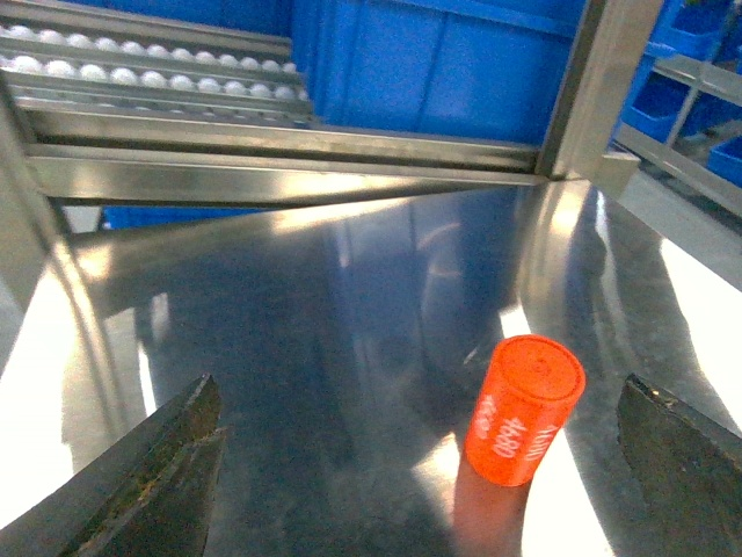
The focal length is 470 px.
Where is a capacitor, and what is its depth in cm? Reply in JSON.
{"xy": [525, 409], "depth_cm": 23.3}
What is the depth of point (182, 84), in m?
0.65
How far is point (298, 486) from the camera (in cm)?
27.5
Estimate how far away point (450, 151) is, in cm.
58.9
